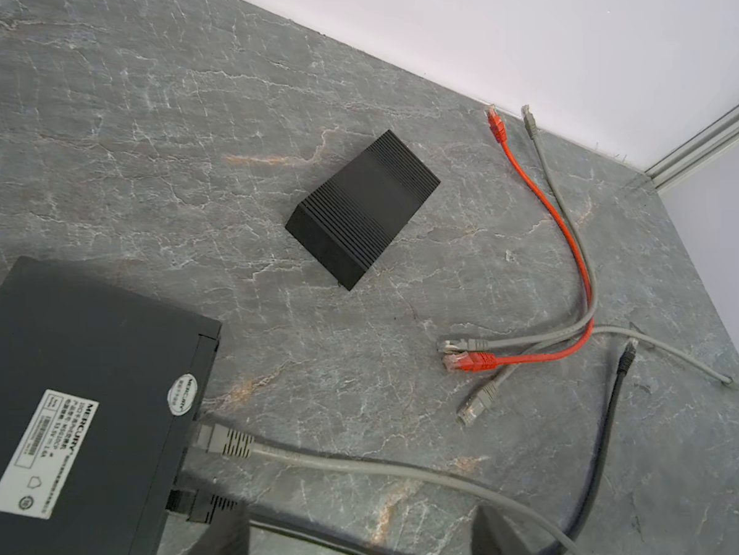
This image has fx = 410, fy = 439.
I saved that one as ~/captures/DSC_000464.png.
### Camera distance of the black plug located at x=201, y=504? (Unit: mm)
The distance from the camera to the black plug located at x=201, y=504 comes out to 196 millimetres.

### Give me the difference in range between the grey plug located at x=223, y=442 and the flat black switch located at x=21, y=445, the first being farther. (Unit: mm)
Compared with the flat black switch located at x=21, y=445, the grey plug located at x=223, y=442 is farther from the lens by 50 millimetres.

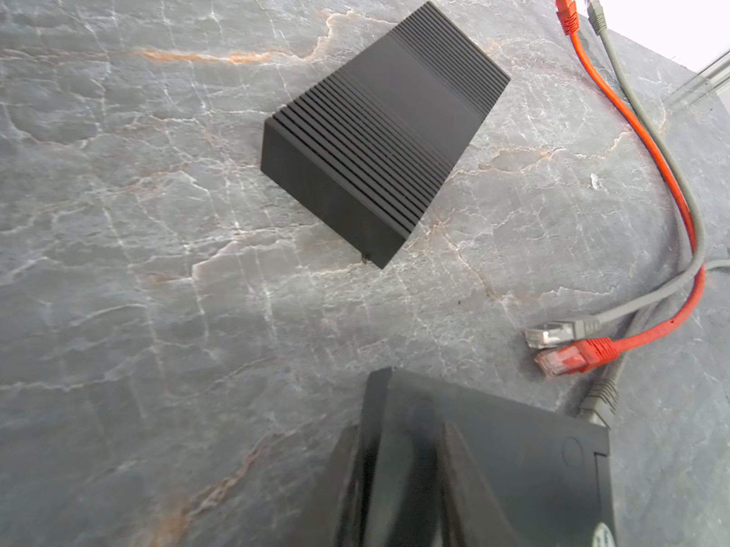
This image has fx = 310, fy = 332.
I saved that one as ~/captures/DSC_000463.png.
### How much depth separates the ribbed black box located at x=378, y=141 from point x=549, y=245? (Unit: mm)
Depth-wise, point x=549, y=245 exceeds the ribbed black box located at x=378, y=141 by 53 millimetres.

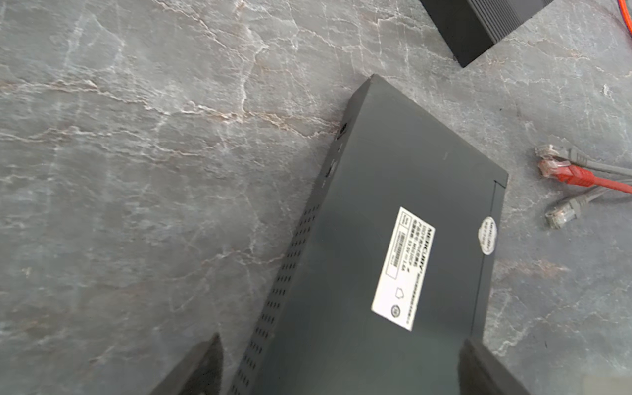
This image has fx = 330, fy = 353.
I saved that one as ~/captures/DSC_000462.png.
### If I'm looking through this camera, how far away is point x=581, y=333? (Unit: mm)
The z-distance from the camera to point x=581, y=333 is 225 millimetres.

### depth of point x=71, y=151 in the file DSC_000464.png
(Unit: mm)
The depth of point x=71, y=151 in the file DSC_000464.png is 259 millimetres.

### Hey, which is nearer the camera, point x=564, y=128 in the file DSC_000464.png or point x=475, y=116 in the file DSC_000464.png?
For point x=564, y=128 in the file DSC_000464.png versus point x=475, y=116 in the file DSC_000464.png, closer to the camera is point x=475, y=116 in the file DSC_000464.png.

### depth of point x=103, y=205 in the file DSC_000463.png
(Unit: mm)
The depth of point x=103, y=205 in the file DSC_000463.png is 116 millimetres.

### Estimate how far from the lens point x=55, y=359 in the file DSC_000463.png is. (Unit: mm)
The scene depth at point x=55, y=359 in the file DSC_000463.png is 99 millimetres.

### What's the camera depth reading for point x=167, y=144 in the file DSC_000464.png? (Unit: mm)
Looking through the camera, point x=167, y=144 in the file DSC_000464.png is about 295 millimetres away.

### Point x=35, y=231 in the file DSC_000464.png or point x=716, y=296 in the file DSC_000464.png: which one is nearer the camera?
Between point x=716, y=296 in the file DSC_000464.png and point x=35, y=231 in the file DSC_000464.png, the nearer to the camera turns out to be point x=35, y=231 in the file DSC_000464.png.

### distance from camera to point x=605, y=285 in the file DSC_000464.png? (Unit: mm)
From the lens, point x=605, y=285 in the file DSC_000464.png is about 503 millimetres away.

